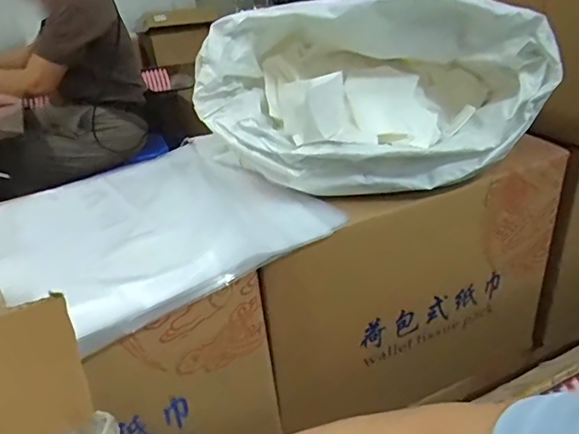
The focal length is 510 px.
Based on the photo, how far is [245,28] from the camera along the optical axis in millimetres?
621

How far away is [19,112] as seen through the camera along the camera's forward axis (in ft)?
5.00

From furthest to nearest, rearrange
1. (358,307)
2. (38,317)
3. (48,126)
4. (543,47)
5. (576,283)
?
(48,126), (576,283), (358,307), (543,47), (38,317)

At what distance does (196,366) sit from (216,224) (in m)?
0.17

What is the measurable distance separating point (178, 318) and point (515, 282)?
0.57m

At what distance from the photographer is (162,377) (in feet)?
1.93

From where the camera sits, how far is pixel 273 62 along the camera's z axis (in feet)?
2.25

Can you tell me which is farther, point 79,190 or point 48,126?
point 48,126

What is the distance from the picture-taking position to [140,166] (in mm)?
850

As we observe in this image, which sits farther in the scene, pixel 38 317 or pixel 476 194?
pixel 476 194

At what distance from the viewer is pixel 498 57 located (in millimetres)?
640

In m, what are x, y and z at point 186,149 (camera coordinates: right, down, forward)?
(-0.179, -0.118, 0.889)

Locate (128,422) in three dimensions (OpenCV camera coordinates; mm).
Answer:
(-186, 238, 587)

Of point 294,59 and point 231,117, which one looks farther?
point 294,59

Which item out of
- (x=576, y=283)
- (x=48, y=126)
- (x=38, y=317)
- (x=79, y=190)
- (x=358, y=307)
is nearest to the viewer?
(x=38, y=317)

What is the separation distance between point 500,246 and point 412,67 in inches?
11.89

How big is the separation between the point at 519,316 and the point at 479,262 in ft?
0.68

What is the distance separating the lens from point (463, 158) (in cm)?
63.1

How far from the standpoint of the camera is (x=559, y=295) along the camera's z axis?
3.544 ft

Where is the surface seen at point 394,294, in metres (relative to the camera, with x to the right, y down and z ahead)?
(0.148, 0.110, 0.730)

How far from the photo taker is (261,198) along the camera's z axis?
0.70m

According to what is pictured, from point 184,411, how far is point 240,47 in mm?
452

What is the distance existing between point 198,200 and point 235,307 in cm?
17.1
